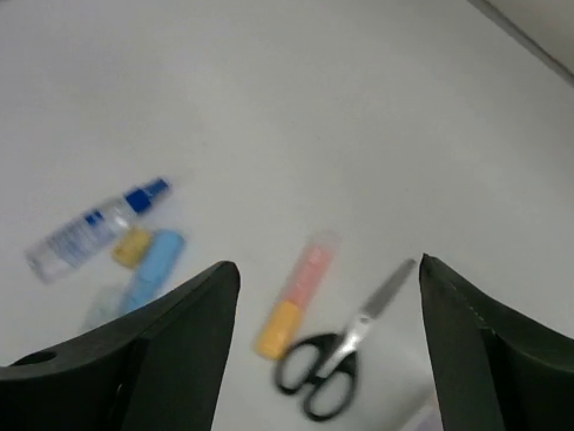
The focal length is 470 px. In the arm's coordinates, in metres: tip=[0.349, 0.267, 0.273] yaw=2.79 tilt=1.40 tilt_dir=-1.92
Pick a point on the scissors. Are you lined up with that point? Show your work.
Scissors: at (336, 357)
Where the gripper would land if it went straight down: (331, 393)
Error right in the image ≈ 0.004 m
Error up in the image ≈ 0.026 m
Image right, in the arm's axes = (cos(yaw), sin(yaw)) = (cos(2.79), sin(2.79)) = (-0.939, 0.344)
Image up, in the arm's axes = (-sin(yaw), cos(yaw)) = (-0.344, -0.939)
Move = error right × image right + error up × image up = 0.004 × (-0.939, 0.344) + 0.026 × (-0.344, -0.939) = (-0.013, -0.023) m
Goal = tip + move = (0.349, 0.267) + (-0.013, -0.023) = (0.336, 0.244) m
Length of the move = √((-0.013)² + (-0.023)²) = 0.026 m
Lined up (within 0.02 m)? 0.026 ≥ 0.02, so no
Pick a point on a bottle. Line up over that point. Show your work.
Bottle: at (59, 253)
Where the gripper would land if it went straight down: (331, 393)
Error right in the image ≈ -0.230 m
Error up in the image ≈ 0.105 m
Image right, in the arm's axes = (cos(yaw), sin(yaw)) = (cos(2.79), sin(2.79)) = (-0.939, 0.344)
Image up, in the arm's axes = (-sin(yaw), cos(yaw)) = (-0.344, -0.939)
Move = error right × image right + error up × image up = -0.230 × (-0.939, 0.344) + 0.105 × (-0.344, -0.939) = (0.180, -0.178) m
Goal = tip + move = (0.349, 0.267) + (0.180, -0.178) = (0.529, 0.089) m
Length of the move = √(0.180² + (-0.178)²) = 0.253 m
Lined up before moving (within 0.02 m)? 0.253 ≥ 0.02, so no
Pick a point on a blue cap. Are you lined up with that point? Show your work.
Blue cap: at (143, 196)
Where the gripper would land if it went straight down: (331, 393)
Error right in the image ≈ -0.171 m
Error up in the image ≈ 0.162 m
Image right, in the arm's axes = (cos(yaw), sin(yaw)) = (cos(2.79), sin(2.79)) = (-0.939, 0.344)
Image up, in the arm's axes = (-sin(yaw), cos(yaw)) = (-0.344, -0.939)
Move = error right × image right + error up × image up = -0.171 × (-0.939, 0.344) + 0.162 × (-0.344, -0.939) = (0.105, -0.211) m
Goal = tip + move = (0.349, 0.267) + (0.105, -0.211) = (0.454, 0.056) m
Length of the move = √(0.105² + (-0.211)²) = 0.236 m
Lined up (within 0.02 m)? 0.236 ≥ 0.02, so no
